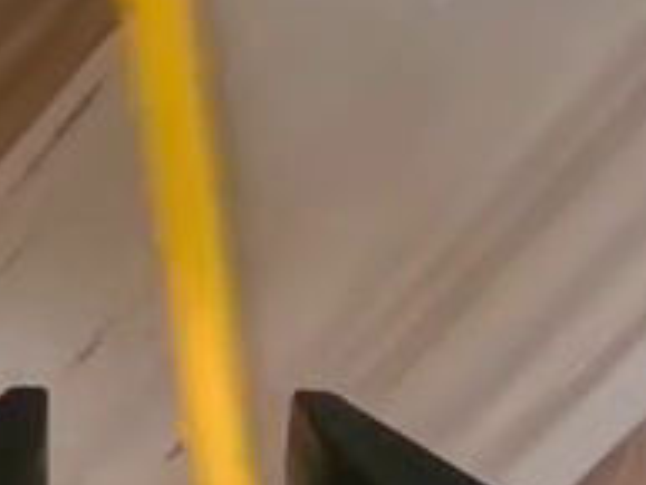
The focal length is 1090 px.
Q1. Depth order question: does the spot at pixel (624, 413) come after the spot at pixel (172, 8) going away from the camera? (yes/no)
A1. yes

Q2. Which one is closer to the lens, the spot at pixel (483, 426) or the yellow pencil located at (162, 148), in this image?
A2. the yellow pencil located at (162, 148)

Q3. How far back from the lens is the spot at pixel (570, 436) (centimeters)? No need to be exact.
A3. 15 cm

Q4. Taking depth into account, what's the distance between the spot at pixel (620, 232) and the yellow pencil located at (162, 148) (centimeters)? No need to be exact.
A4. 6 cm

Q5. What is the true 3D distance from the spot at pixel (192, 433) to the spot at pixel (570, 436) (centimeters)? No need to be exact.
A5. 5 cm

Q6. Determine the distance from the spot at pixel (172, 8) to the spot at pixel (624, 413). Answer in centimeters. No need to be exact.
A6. 8 cm

